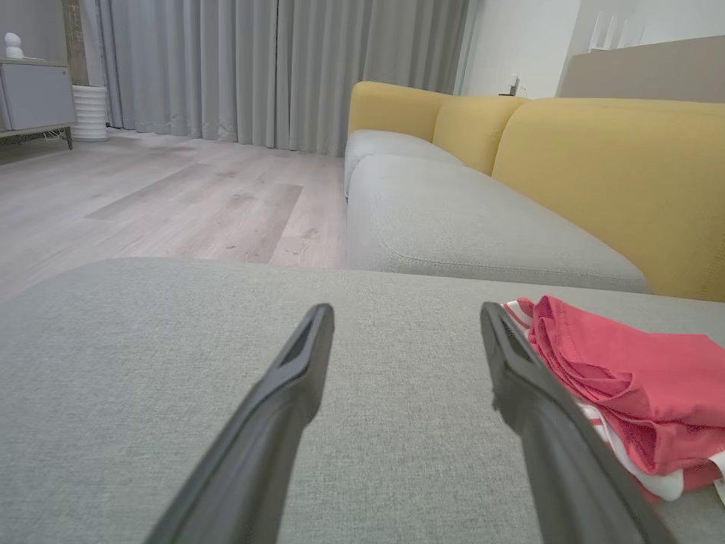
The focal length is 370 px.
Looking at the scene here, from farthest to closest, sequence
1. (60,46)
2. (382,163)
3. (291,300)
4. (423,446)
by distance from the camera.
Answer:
1. (60,46)
2. (382,163)
3. (291,300)
4. (423,446)

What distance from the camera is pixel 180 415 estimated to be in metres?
0.219

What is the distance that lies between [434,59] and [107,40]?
2.742 m

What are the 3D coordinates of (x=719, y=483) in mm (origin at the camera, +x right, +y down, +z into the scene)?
(213, 127, 184)

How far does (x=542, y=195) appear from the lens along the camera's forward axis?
1173 millimetres

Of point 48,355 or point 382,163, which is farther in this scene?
point 382,163

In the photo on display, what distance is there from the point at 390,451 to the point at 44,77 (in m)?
2.916

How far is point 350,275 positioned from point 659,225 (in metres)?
0.693

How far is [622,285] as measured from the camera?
2.096 ft

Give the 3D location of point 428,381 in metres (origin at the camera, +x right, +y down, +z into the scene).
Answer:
(0.047, 0.078, 0.254)

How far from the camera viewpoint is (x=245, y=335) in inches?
11.53

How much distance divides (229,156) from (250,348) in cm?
297.3

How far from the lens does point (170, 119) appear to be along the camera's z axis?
3478mm

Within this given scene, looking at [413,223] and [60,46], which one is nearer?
[413,223]

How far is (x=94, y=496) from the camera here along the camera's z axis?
0.173m

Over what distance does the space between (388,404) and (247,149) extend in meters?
3.492

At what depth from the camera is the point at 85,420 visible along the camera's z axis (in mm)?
213

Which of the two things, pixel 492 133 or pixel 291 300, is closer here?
pixel 291 300

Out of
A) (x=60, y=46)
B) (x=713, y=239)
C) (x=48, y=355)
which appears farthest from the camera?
(x=60, y=46)

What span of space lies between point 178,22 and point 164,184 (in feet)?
6.658

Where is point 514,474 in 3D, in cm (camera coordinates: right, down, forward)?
(8.5, 11.4, 19.2)

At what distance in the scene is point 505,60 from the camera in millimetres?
2318

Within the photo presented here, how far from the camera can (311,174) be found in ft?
8.969
